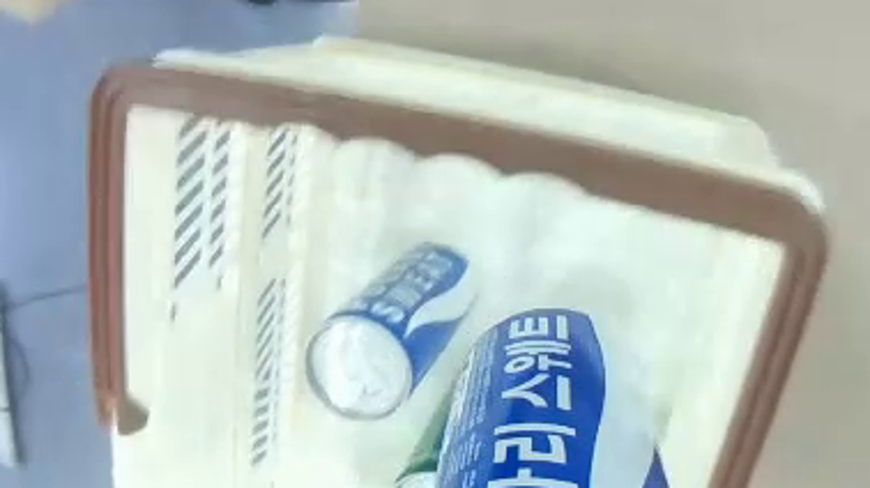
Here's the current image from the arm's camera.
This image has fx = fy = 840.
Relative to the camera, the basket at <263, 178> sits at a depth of 0.398 m.
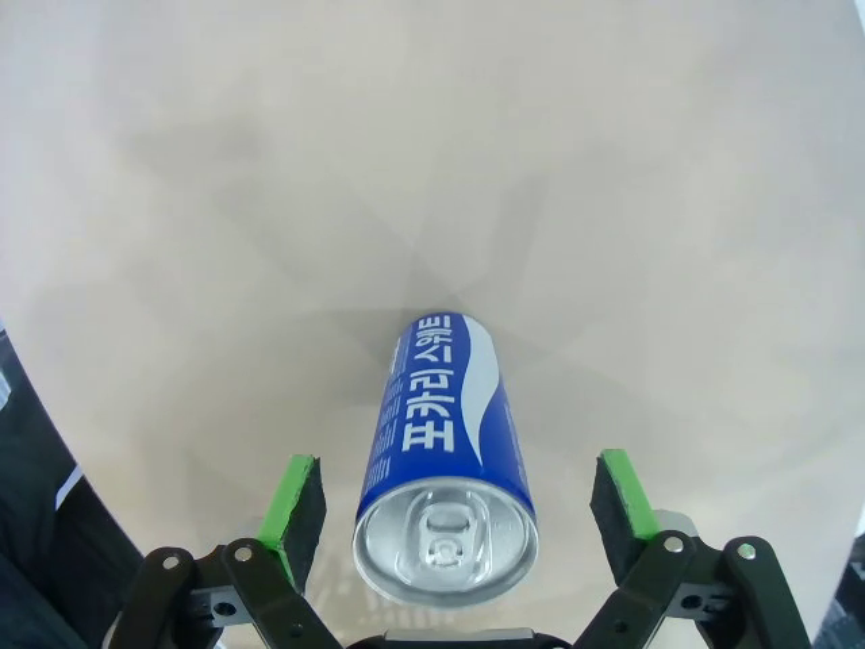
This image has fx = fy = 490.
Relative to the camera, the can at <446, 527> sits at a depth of 0.126 m.
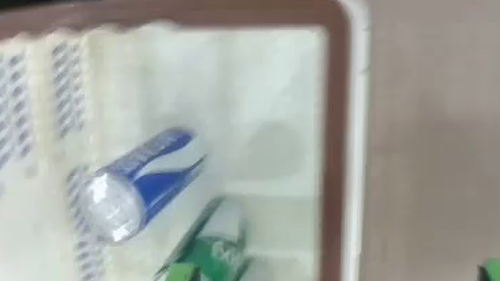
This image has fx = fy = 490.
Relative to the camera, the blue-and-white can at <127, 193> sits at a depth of 0.307 m.
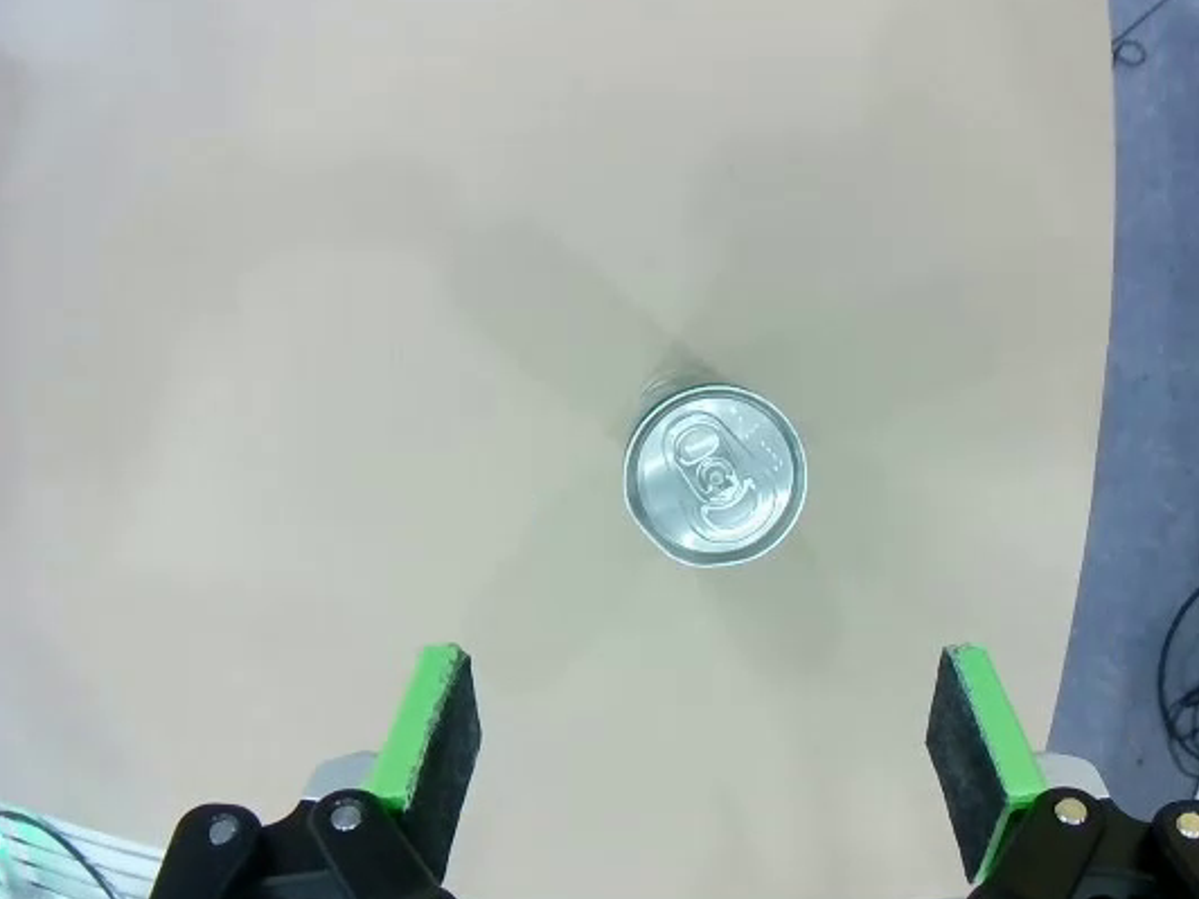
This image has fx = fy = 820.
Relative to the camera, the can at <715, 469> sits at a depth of 0.233 m.
